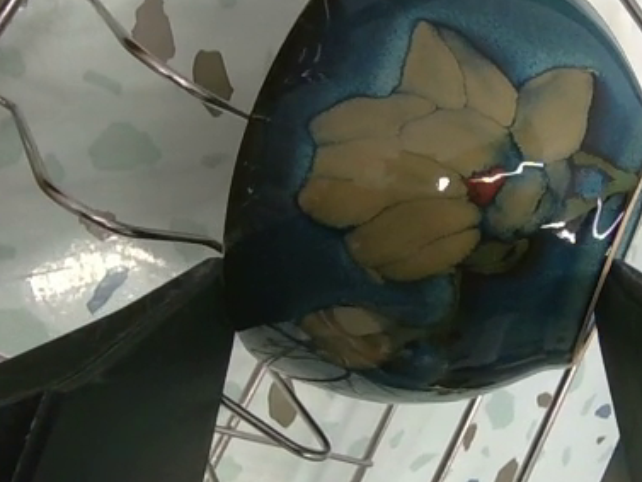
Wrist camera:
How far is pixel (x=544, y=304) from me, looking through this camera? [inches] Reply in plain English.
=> 4.9 in, roughly.
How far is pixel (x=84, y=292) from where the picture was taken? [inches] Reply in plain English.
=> 8.3 in or so.
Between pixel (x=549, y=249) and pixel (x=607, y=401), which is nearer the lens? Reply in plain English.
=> Pixel (x=549, y=249) sits closer.
